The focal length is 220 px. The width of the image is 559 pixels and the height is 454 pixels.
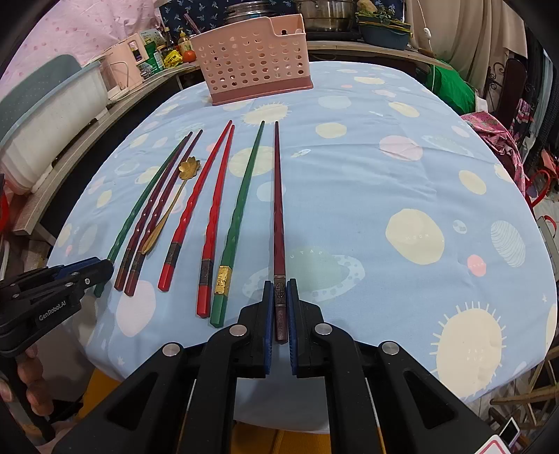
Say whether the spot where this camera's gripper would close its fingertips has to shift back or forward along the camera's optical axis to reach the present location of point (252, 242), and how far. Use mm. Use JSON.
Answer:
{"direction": "forward", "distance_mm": 22}

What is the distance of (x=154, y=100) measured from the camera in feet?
1.91

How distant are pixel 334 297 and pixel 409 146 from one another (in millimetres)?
178

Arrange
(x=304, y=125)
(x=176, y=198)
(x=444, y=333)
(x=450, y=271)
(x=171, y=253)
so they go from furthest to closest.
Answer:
(x=304, y=125) → (x=176, y=198) → (x=171, y=253) → (x=450, y=271) → (x=444, y=333)

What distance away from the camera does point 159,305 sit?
0.13m

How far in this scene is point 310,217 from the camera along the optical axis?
155 millimetres

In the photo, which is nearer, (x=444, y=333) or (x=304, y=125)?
(x=444, y=333)

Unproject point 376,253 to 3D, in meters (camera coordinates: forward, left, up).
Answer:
(0.131, -0.062, -0.012)

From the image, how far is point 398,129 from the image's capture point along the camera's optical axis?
0.669 ft

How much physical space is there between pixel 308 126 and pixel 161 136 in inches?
9.80

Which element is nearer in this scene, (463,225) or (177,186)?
(463,225)

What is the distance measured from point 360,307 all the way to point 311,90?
1.096 feet

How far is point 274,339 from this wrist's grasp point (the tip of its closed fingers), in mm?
29

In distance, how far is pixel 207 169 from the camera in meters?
0.21

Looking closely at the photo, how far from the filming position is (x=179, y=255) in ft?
0.51

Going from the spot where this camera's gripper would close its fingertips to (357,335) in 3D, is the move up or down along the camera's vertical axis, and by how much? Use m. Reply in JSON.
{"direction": "down", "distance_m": 0.019}

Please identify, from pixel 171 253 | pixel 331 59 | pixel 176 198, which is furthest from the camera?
pixel 331 59

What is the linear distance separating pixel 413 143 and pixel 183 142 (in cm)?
29.0

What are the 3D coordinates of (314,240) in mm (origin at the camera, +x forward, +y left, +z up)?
(145, -23, -4)

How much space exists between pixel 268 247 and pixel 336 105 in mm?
230

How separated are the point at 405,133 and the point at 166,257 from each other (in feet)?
0.89

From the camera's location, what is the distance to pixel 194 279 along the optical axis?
0.14m

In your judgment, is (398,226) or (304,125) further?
(304,125)

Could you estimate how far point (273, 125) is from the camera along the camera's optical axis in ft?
0.79

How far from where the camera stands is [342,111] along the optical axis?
9.44 inches

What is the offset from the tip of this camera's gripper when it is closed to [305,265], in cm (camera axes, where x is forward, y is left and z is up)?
(0.6, -1.4, 1.7)

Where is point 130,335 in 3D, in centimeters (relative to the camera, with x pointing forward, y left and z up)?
(12.2, 11.4, -7.7)
